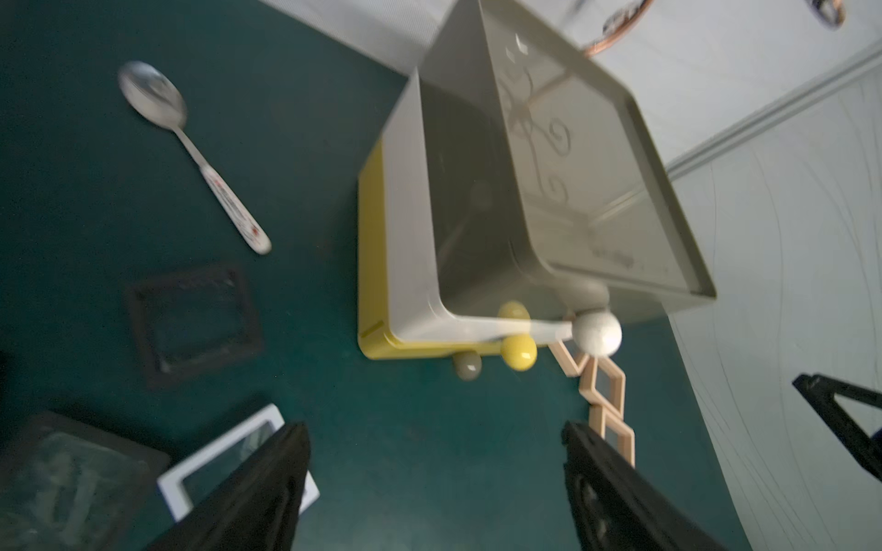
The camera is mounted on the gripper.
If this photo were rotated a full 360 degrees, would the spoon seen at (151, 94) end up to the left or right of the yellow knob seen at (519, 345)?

Left.

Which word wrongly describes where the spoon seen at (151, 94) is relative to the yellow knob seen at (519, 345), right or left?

Right.

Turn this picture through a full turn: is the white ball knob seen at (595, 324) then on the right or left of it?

Right.

